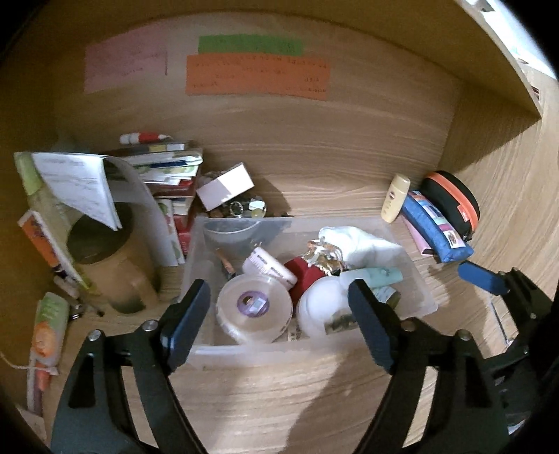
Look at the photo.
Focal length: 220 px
The surface at column 164, row 329 is how far from the camera? 2.7 inches
In this picture, how far from the camera is the white cloth pouch at column 363, row 244? 8.4 inches
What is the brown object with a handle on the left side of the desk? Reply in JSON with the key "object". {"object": "mug"}
The mint tube at column 376, row 276 — depth? 7.7 inches
How long would a straight line from the mint tube at column 376, row 276 to the spot at column 323, row 307 be? 2.5 inches
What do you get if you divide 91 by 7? Dividing 91 by 7 gives 13.
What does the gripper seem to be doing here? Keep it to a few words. Reaching toward a bin of items
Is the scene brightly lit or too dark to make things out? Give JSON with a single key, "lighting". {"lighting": "brightly lit"}
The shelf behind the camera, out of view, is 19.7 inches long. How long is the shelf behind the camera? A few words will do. 19.7 inches
